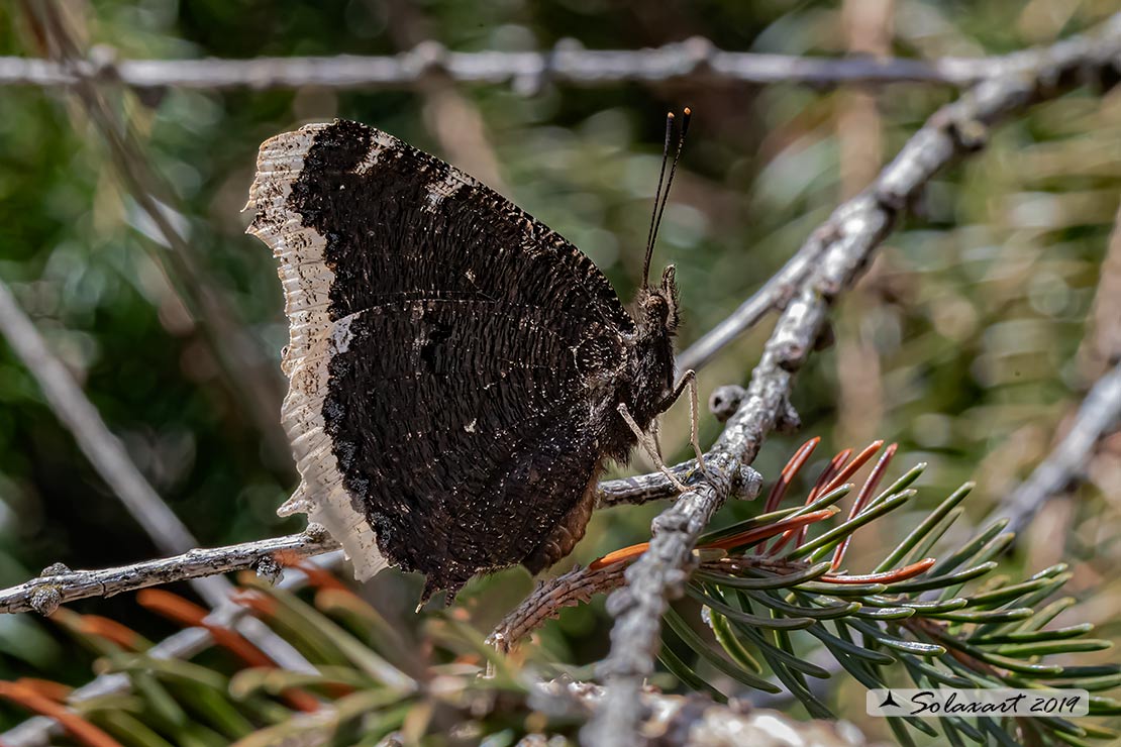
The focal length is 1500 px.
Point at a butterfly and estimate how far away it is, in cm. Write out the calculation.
Pixel: (448, 358)
Endpoints: (304, 126), (570, 550)
Span in pixels = √((570 - 304)² + (550 - 126)²) = 501 px
True span ≈ 4.2 cm
Distance = focal length × true span / span in pixels = 1500 × 4.2 / 501 = 12.6 cm
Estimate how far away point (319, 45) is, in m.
0.175
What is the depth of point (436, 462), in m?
0.127
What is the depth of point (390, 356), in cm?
12.6
